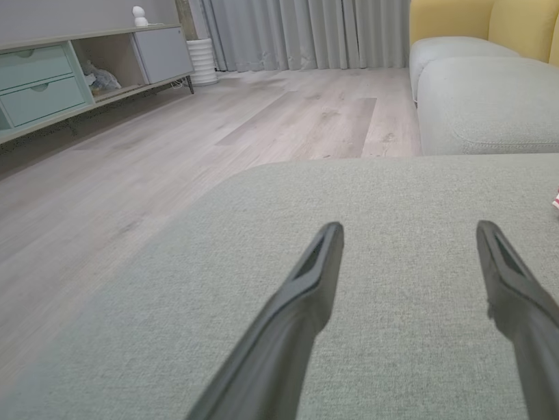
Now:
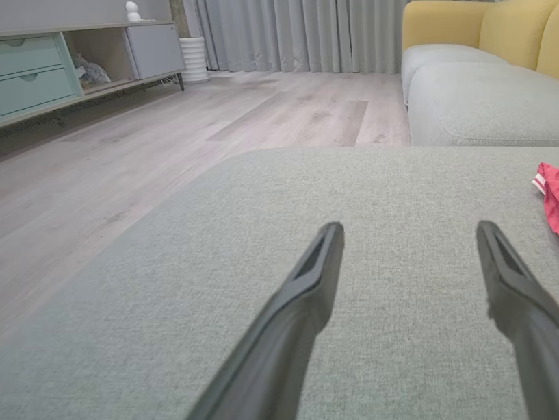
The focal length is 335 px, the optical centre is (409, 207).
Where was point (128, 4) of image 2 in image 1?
[135, 9]
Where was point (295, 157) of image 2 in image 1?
[300, 174]
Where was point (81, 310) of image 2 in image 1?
[78, 363]
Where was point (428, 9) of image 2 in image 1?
[435, 1]
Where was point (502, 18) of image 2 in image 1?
[512, 9]
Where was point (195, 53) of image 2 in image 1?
[203, 54]
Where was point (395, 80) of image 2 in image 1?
[403, 75]
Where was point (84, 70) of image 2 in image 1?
[94, 77]
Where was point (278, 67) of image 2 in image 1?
[286, 65]
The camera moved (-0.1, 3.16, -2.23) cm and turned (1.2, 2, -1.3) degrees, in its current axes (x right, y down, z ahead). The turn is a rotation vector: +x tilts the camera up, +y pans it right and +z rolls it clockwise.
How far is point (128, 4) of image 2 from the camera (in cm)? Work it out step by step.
Match in image 1: (135, 9)
Lens distortion: too large to triangulate
Estimated depth ≈ 215.5 cm
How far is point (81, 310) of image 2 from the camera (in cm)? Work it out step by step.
Match in image 1: (78, 363)
Lens distortion: too large to triangulate
Estimated depth ≈ 22.3 cm
